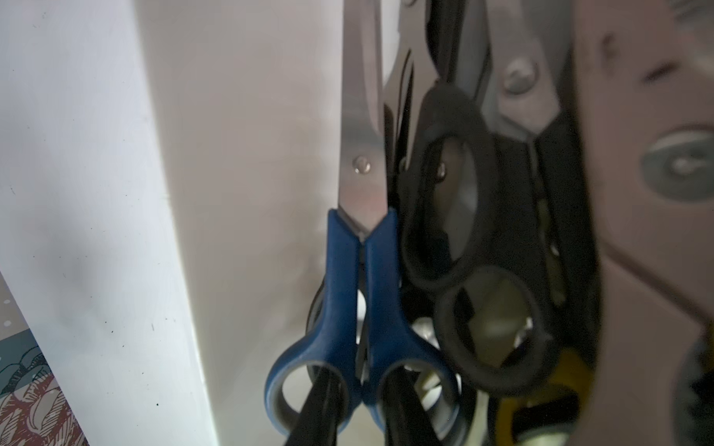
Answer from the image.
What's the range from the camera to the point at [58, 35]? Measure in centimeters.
It's roughly 18.0 centimeters from the lens.
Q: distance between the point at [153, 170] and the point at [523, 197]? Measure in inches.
approx 8.2 inches
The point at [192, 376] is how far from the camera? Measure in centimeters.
About 22.8 centimeters.
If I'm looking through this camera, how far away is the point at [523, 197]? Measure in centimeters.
It's about 6.4 centimeters away.
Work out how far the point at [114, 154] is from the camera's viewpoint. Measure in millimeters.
Close to 189 millimeters.
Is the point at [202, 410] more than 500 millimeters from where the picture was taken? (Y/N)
N
